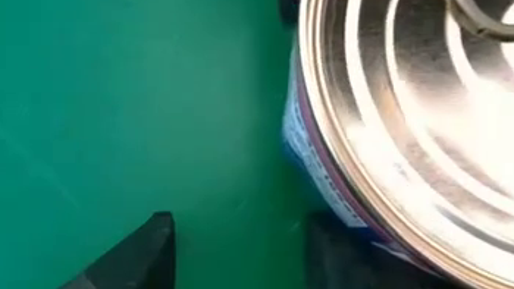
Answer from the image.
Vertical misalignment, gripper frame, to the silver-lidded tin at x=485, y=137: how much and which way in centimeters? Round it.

up: 3 cm

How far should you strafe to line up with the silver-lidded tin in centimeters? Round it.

right: 4 cm

